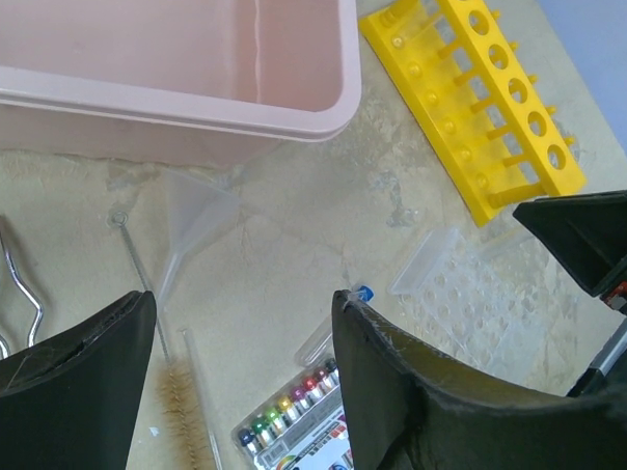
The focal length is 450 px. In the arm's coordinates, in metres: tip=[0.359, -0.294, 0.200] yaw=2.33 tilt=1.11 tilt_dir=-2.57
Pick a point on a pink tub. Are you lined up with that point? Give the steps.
Pink tub: at (174, 67)
Where the gripper would land if lowered vertically: (160, 320)
Error right in the picture ≈ -0.003 m
Error up in the picture ≈ 0.193 m
Picture right, in the arm's axes = (cos(yaw), sin(yaw)) = (cos(2.33), sin(2.33)) = (-0.688, 0.725)
Picture up, in the arm's axes = (-sin(yaw), cos(yaw)) = (-0.725, -0.688)
Move = error right × picture right + error up × picture up = -0.003 × (-0.688, 0.725) + 0.193 × (-0.725, -0.688) = (-0.138, -0.135) m
Goal = tip + move = (0.359, -0.294) + (-0.138, -0.135) = (0.221, -0.429) m
Distance to move = √((-0.138)² + (-0.135)²) = 0.193 m
Lined up (within 0.02 m)? 0.193 ≥ 0.02, so no
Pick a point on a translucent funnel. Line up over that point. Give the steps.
Translucent funnel: at (201, 205)
Where the gripper would land if lowered vertically: (160, 320)
Error right in the picture ≈ 0.025 m
Error up in the picture ≈ 0.085 m
Picture right, in the arm's axes = (cos(yaw), sin(yaw)) = (cos(2.33), sin(2.33)) = (-0.688, 0.725)
Picture up, in the arm's axes = (-sin(yaw), cos(yaw)) = (-0.725, -0.688)
Move = error right × picture right + error up × picture up = 0.025 × (-0.688, 0.725) + 0.085 × (-0.725, -0.688) = (-0.079, -0.040) m
Goal = tip + move = (0.359, -0.294) + (-0.079, -0.040) = (0.280, -0.334) m
Distance to move = √((-0.079)² + (-0.040)²) = 0.089 m
Lined up already (within 0.02 m)? 0.089 ≥ 0.02, so no
